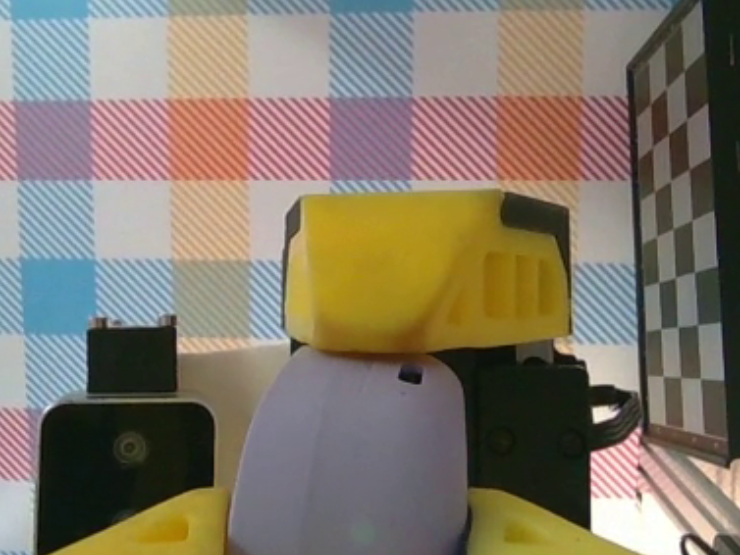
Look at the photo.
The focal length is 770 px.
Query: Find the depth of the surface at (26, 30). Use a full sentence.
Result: Measured from the camera, the surface at (26, 30) is 81.5cm away.
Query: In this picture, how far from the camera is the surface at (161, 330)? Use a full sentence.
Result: The estimated depth of the surface at (161, 330) from the camera is 19.4cm.
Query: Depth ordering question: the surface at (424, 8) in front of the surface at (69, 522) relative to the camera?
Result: No.
